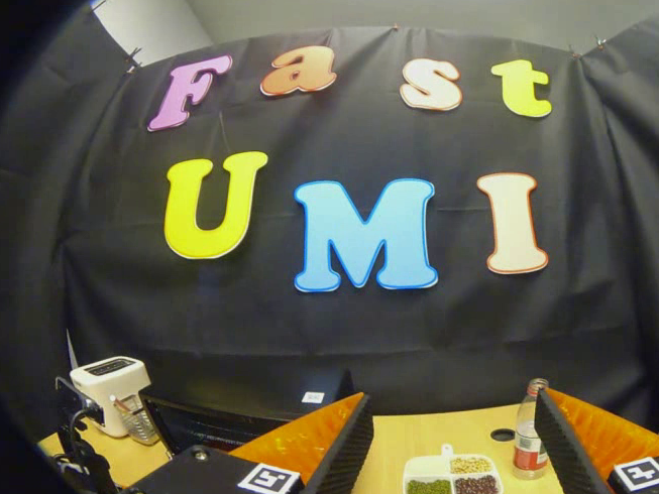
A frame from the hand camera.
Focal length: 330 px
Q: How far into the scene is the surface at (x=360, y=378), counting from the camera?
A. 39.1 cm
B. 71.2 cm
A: B. 71.2 cm
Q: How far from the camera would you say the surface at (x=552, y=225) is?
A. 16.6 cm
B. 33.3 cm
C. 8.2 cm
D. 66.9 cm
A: D. 66.9 cm
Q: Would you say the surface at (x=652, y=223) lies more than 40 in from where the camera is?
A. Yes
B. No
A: B. No
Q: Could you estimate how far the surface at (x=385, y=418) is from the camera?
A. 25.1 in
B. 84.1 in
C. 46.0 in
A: A. 25.1 in
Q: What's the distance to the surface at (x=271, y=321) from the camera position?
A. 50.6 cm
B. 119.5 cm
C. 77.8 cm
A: C. 77.8 cm
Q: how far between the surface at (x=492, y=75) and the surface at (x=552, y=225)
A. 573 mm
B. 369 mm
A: A. 573 mm
